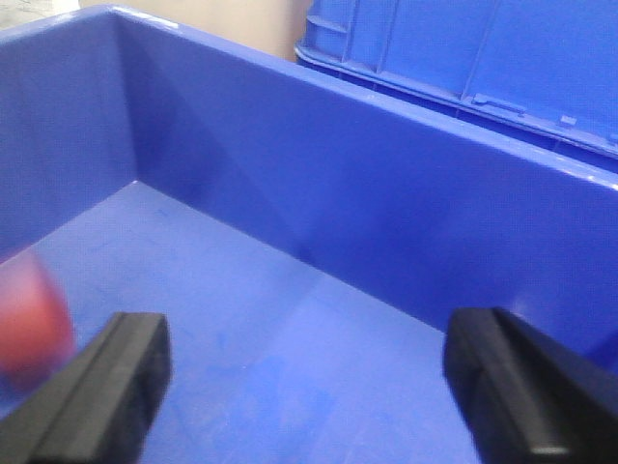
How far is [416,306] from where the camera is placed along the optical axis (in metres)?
0.392

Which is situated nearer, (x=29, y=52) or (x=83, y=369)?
(x=83, y=369)

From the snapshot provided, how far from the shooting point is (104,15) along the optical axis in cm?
38.6

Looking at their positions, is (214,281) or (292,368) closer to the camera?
(292,368)

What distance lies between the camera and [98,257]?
1.371 feet

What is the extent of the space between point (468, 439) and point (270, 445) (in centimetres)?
13.6

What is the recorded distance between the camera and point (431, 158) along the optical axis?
32.0 centimetres

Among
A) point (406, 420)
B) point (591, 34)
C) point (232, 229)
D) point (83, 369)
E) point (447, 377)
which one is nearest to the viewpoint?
point (83, 369)

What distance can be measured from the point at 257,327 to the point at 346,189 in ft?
0.425

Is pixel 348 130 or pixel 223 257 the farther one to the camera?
pixel 223 257

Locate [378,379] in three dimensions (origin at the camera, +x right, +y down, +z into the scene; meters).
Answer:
(0.051, 0.121, 0.358)

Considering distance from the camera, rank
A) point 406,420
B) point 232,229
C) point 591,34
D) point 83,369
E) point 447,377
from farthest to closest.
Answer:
point 232,229 > point 406,420 > point 591,34 > point 447,377 > point 83,369

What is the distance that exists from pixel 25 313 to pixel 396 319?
0.269 m

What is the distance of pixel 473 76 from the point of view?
0.343 m

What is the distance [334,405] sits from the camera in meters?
0.337

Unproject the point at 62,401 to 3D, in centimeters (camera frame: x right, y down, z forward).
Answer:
(-4.1, 3.0, 7.9)

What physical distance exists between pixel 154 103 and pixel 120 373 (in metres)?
0.375

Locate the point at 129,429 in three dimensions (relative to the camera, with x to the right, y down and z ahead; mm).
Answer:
(-32, 38, 86)

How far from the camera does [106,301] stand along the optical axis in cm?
38.4

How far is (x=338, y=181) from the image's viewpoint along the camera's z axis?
0.366 metres

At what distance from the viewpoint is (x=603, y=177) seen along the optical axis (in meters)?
0.282

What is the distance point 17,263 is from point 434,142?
0.346 metres

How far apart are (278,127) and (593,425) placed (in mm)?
323
